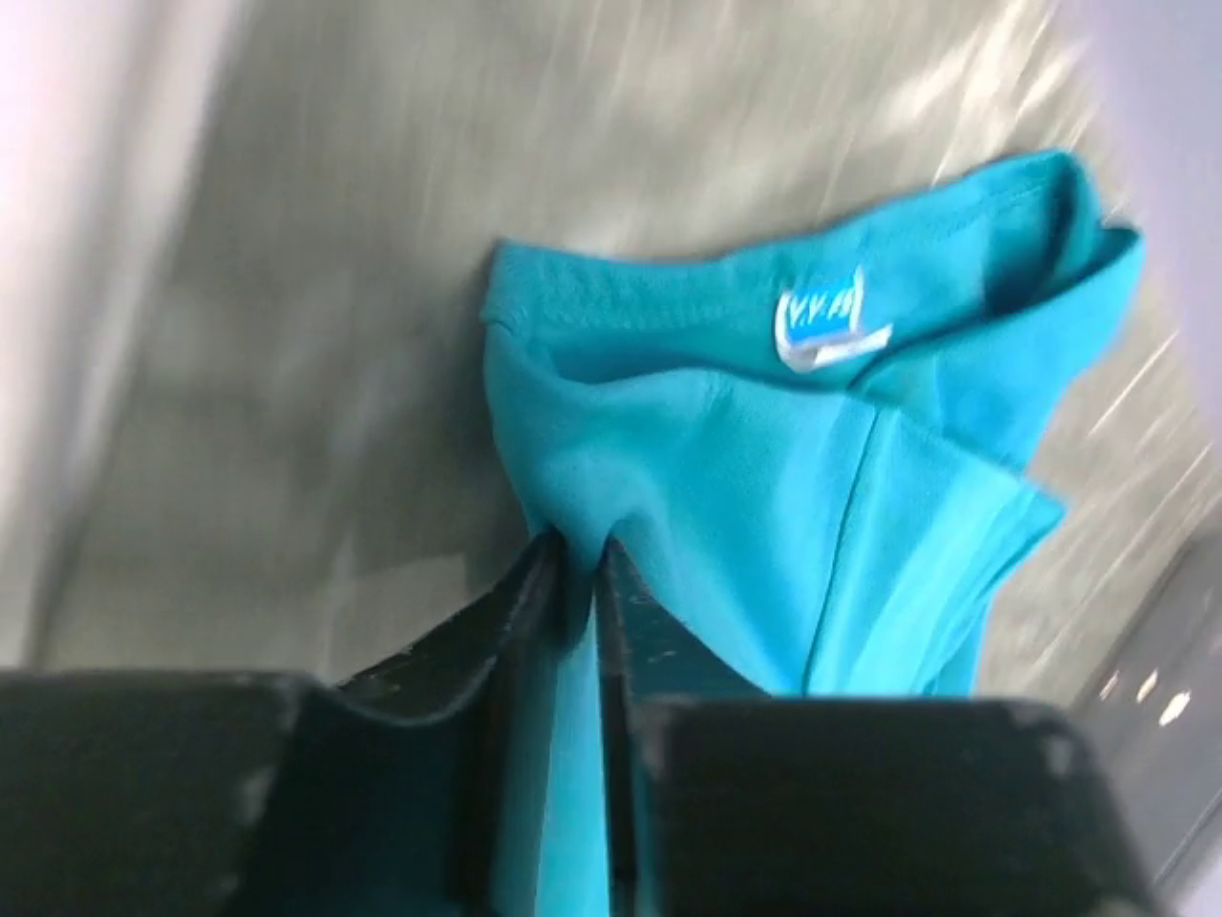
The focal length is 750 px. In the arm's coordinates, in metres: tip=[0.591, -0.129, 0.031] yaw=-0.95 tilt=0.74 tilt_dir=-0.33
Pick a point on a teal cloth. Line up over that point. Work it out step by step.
Teal cloth: pixel (829, 520)
Spot straight below the gripper: (578, 552)
Offset right in the picture ≈ 0.082 m
Offset up in the picture ≈ -0.023 m, after correcting for the viewing angle (in raw pixels, the point is above the landing spot)
Picture right, in the arm's axes = (cos(yaw), sin(yaw)) = (cos(-0.95), sin(-0.95)) = (0.582, -0.813)
Picture up, in the arm's axes = (-sin(yaw), cos(yaw)) = (0.813, 0.582)
Move = offset right × picture right + offset up × picture up = 0.082 × (0.582, -0.813) + (-0.023) × (0.813, 0.582) = (0.029, -0.080) m
Goal = tip + move = (0.591, -0.129) + (0.029, -0.080) = (0.620, -0.209) m
Length of the move = √(0.029² + (-0.080)²) = 0.085 m
Lined up before moving (within 0.02 m)? 0.085 ≥ 0.02, so no
